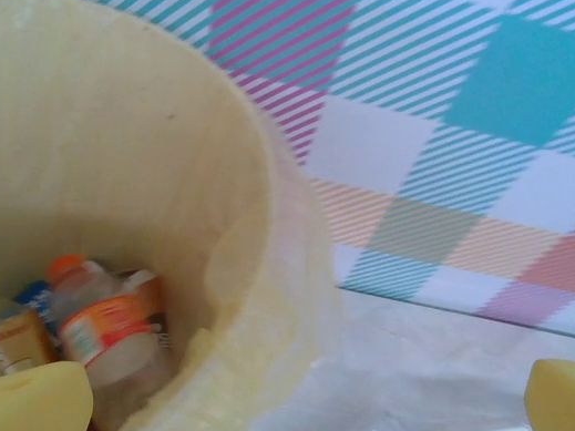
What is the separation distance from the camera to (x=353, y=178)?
0.38 m

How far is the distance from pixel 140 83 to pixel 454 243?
33.2 centimetres

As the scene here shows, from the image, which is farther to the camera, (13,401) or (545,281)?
(545,281)

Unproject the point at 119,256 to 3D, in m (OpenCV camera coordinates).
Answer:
(-0.133, 0.033, 0.348)

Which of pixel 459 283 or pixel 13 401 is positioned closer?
pixel 13 401

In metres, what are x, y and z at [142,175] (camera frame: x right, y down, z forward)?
(-0.094, -0.026, 0.287)

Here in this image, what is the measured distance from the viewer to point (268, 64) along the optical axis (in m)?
0.30

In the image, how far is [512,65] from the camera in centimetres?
28.2

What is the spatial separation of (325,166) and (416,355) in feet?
0.83

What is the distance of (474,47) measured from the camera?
0.28m

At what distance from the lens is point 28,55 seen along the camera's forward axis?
0.760 ft

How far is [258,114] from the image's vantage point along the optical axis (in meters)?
0.22

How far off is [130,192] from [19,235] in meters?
0.08

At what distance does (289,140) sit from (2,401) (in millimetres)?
302

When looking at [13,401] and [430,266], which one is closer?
[13,401]

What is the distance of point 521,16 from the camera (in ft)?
0.84

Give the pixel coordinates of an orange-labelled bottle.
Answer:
[105,324]

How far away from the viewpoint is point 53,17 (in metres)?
0.23
